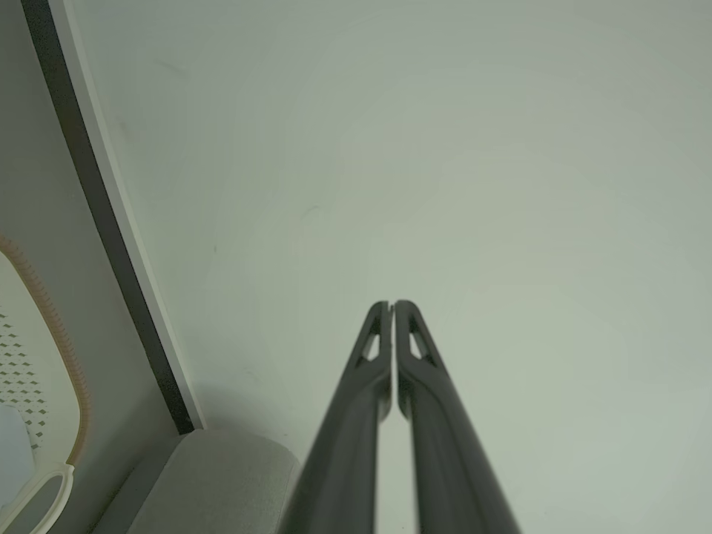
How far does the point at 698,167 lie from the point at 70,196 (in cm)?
98.5

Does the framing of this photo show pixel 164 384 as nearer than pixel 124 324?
No

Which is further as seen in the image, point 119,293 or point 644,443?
point 644,443

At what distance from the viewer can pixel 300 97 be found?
0.529 metres

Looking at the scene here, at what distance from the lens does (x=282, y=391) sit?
78.4 centimetres

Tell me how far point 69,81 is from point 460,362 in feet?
2.594

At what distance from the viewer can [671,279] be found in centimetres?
59.5

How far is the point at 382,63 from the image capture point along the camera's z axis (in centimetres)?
50.1

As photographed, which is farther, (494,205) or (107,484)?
(107,484)

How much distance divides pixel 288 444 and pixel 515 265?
0.663m

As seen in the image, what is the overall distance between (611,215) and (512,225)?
0.162 metres

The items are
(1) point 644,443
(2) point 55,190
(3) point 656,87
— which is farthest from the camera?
(1) point 644,443

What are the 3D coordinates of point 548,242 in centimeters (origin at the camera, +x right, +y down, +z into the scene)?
(32.8, -4.1, 59.1)

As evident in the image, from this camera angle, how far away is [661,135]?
1.646 ft

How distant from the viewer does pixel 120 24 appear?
1.666 feet

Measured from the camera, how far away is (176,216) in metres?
0.626

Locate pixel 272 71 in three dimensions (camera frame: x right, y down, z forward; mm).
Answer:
(-114, -271, 518)

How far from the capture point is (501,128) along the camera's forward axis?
0.523 meters

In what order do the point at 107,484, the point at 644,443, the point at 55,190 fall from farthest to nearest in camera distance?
the point at 644,443 > the point at 107,484 > the point at 55,190

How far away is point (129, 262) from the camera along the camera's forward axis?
666 millimetres

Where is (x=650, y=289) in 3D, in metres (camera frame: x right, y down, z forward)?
(0.538, 0.040, 0.608)

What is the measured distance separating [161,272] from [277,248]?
0.738 feet

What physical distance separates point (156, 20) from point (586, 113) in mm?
608
